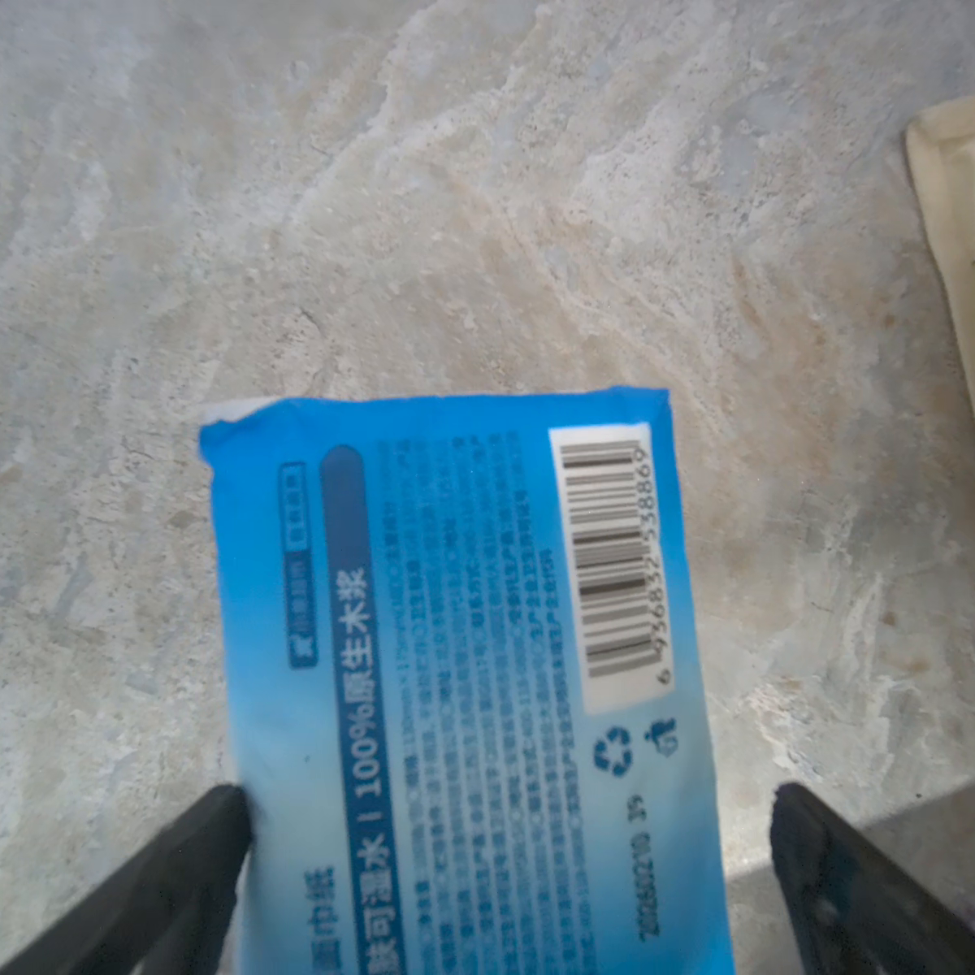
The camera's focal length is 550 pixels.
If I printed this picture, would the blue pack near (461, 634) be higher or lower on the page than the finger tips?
higher
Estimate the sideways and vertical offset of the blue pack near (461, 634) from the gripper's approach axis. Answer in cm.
left 0.8, up 2.9
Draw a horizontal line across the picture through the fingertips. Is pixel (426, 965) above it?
no
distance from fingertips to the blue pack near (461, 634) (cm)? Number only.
3.1
